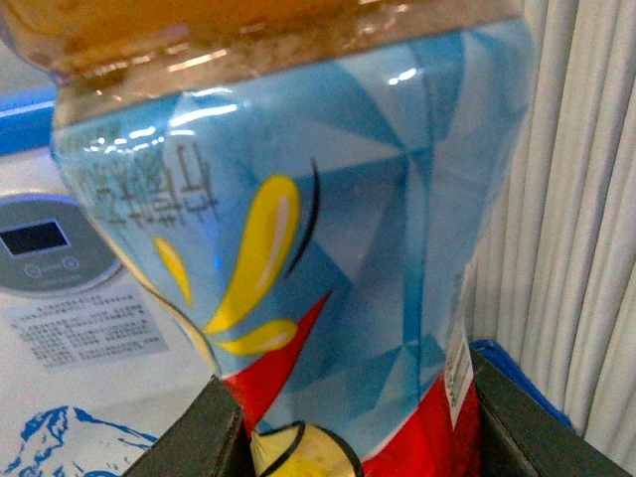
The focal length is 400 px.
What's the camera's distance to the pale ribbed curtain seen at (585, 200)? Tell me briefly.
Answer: 381 millimeters, roughly.
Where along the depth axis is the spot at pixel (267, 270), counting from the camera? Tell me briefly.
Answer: Roughly 56 millimeters.
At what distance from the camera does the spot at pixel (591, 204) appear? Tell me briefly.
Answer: The spot at pixel (591, 204) sits about 379 millimeters away.
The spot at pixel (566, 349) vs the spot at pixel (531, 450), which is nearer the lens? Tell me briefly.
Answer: I'd say the spot at pixel (531, 450).
